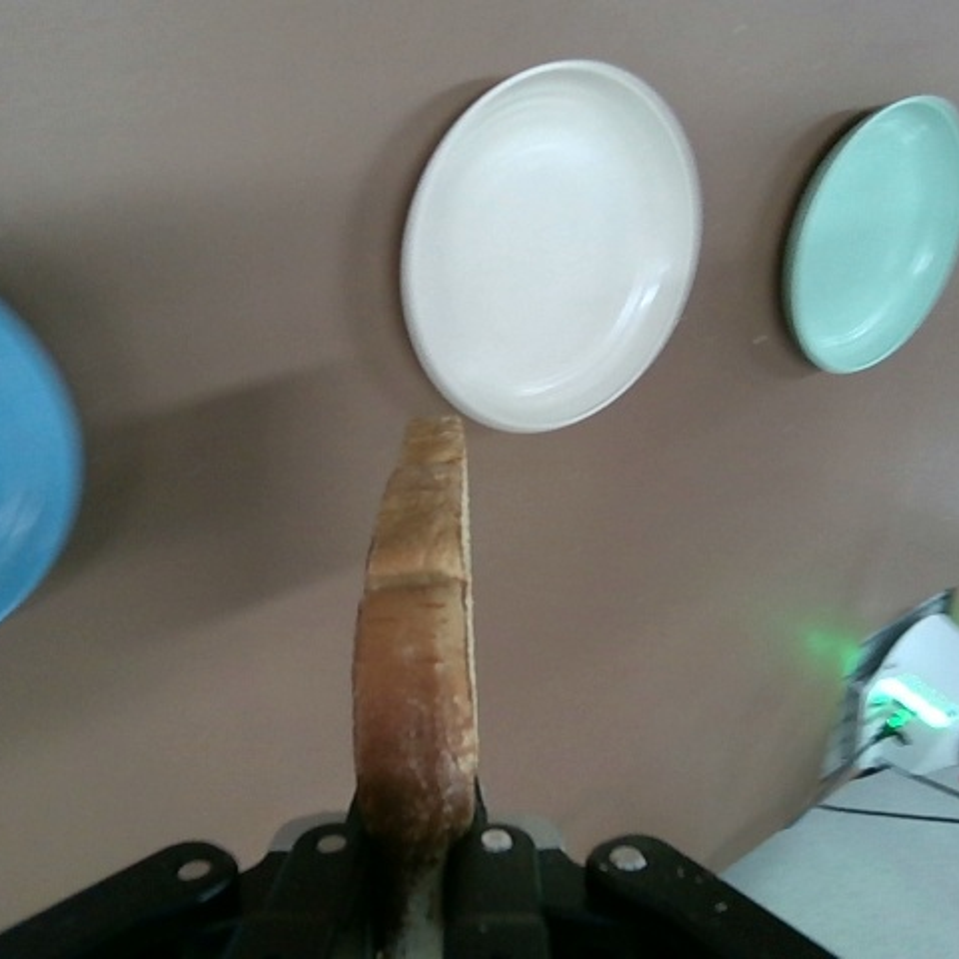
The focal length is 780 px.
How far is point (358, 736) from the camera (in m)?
0.122
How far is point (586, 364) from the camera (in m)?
0.485
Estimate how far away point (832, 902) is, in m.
0.918
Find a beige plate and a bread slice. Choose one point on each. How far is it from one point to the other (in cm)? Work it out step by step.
Beige plate: pixel (552, 240), depth: about 43.8 cm
Bread slice: pixel (420, 640), depth: about 12.1 cm
Difference in the image plane: about 17.3 cm
Depth difference = 43.8 - 12.1 = 31.7 cm
Distance = sqrt(difference in the image plane^2 + depth difference^2) = sqrt(17.3^2 + 31.7^2) = 36.1 cm
